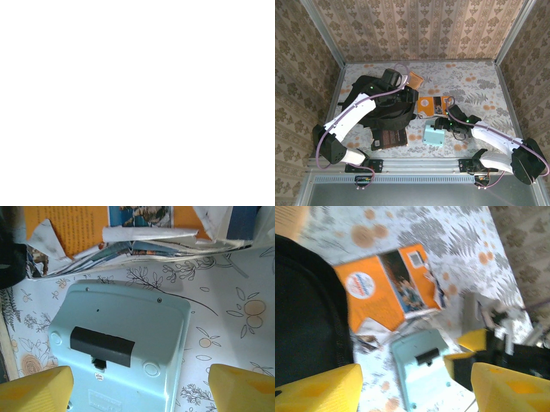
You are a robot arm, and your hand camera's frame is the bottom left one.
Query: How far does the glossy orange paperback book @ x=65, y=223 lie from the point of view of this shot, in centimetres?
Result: 16 centimetres.
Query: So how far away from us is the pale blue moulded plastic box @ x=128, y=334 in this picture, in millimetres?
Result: It's about 123 millimetres away.
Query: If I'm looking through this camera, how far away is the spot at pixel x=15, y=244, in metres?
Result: Around 0.20 metres.
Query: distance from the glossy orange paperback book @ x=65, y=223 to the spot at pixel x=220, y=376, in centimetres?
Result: The distance is about 17 centimetres.
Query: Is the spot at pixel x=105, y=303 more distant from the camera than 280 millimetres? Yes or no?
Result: no
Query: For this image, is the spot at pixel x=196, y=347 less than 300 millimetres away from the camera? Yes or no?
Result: yes
